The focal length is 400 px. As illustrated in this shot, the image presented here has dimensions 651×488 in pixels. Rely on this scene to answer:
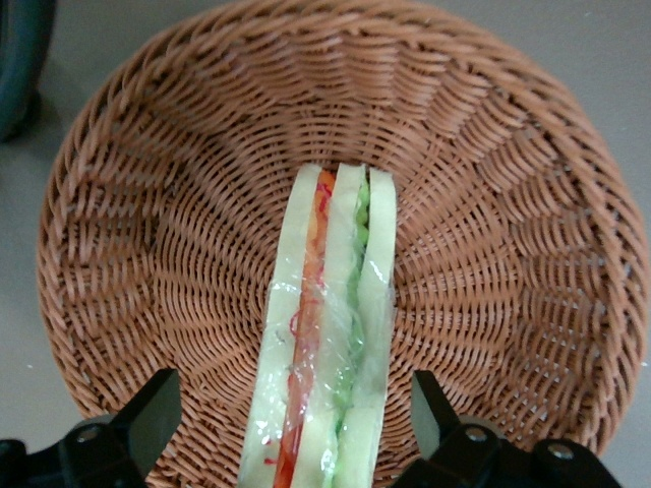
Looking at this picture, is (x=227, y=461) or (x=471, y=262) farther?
(x=227, y=461)

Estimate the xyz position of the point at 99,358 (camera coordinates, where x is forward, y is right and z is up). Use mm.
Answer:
(226, -132, -63)

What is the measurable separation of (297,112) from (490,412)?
7.77 inches

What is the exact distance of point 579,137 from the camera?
152 mm

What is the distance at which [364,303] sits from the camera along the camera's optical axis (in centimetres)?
15.8

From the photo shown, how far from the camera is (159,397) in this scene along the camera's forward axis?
0.423ft

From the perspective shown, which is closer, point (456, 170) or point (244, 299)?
point (456, 170)

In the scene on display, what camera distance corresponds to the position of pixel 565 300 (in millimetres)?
189

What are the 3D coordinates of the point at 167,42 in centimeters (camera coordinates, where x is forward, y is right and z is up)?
(16.8, -6.9, 8.9)

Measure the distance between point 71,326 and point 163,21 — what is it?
0.579ft

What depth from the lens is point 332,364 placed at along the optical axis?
14.7cm

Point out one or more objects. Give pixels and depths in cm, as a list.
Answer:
- sandwich [326,377]: 14.5 cm
- basket [133,203]: 22.0 cm

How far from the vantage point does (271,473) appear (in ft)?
0.444

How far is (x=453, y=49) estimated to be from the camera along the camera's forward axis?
5.91 inches

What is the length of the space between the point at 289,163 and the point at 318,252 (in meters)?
0.068

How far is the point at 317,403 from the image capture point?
141 mm

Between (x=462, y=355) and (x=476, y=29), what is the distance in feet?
0.536

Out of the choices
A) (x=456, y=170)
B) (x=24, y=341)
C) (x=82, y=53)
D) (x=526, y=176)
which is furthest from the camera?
(x=24, y=341)
